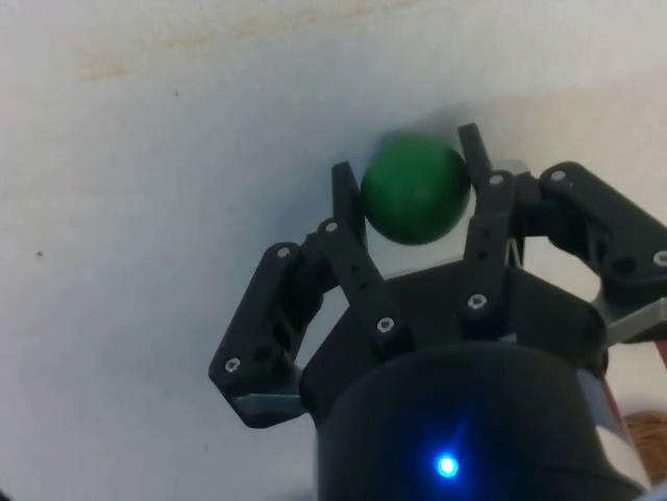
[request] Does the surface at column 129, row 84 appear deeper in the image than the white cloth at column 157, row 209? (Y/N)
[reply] N
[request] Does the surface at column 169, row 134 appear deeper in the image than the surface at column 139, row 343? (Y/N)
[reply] N
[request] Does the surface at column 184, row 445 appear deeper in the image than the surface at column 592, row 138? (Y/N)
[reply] Y
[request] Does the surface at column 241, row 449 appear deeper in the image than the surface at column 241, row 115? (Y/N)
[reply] Y
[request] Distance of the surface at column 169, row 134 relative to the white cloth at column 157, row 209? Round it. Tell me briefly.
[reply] Close to 4 cm.
